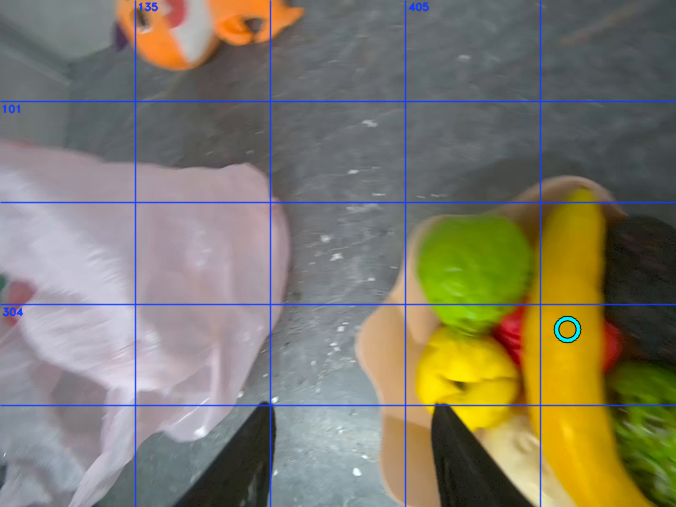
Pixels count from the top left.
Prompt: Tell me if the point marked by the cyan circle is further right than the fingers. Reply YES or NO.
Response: YES

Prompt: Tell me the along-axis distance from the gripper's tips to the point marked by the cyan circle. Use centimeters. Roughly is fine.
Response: 6 centimeters

